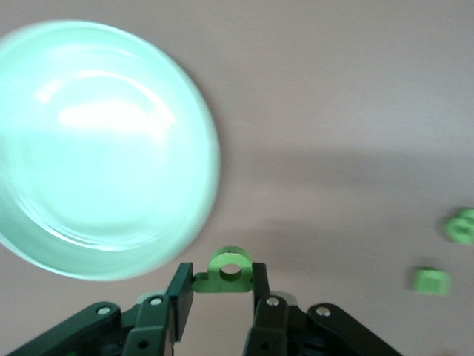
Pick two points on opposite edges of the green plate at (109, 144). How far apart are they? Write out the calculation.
Real size ≈ 19.7 cm
Edge pixels: (109, 27), (109, 279)
Apparent size = 279 − 27 = 252 px
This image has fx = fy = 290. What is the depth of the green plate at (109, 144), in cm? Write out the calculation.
Depth = focal length × real size / apparent size = 290 × 19.7 / 252 = 22.7 cm
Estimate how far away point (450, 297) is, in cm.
27.0
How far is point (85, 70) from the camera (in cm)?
23.1
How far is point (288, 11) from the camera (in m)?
0.23
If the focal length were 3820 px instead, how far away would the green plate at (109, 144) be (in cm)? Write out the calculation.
Depth = focal length × real size / apparent size = 3820 × 19.7 / 252 = 298.6 cm
